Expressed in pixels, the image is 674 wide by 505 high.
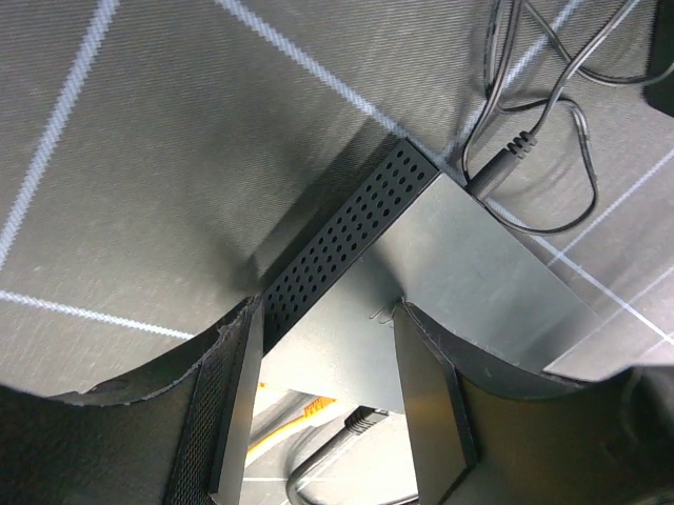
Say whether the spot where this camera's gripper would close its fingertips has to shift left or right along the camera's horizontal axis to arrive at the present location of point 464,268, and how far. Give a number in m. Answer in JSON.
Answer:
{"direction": "right", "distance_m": 0.049}

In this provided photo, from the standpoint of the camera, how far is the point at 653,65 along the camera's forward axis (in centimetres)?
14.8

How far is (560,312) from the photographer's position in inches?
7.64

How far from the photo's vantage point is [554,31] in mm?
128

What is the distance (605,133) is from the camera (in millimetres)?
163

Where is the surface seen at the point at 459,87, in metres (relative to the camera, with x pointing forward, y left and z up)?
(0.130, -0.038, 0.053)

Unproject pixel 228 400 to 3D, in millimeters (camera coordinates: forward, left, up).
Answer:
(97, 26, -34)

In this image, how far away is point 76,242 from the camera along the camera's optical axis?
0.122 metres

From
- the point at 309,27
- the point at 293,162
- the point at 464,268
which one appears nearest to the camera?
the point at 309,27

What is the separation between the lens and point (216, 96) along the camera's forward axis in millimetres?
109

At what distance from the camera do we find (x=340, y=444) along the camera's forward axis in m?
0.251

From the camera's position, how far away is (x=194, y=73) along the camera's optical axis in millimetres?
104

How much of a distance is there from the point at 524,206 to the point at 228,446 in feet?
0.483

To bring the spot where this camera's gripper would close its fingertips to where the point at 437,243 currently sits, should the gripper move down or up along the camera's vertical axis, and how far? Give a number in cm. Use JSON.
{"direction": "up", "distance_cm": 2.2}

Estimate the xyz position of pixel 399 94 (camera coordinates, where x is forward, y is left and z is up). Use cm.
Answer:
(12.5, -1.9, 4.9)

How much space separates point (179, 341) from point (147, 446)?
0.112 metres

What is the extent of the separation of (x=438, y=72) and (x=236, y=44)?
0.060 m

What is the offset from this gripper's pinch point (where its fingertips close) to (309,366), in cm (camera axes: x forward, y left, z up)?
(0.4, 0.7, -2.3)

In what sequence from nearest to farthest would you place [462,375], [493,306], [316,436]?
[462,375] → [493,306] → [316,436]

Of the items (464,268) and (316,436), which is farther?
(316,436)

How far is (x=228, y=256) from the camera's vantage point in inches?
5.63

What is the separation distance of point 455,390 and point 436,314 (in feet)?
0.277

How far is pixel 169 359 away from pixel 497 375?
0.219 ft

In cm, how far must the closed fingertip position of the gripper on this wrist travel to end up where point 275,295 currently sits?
2.0

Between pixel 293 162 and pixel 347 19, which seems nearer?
pixel 347 19

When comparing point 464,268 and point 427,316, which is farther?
point 464,268
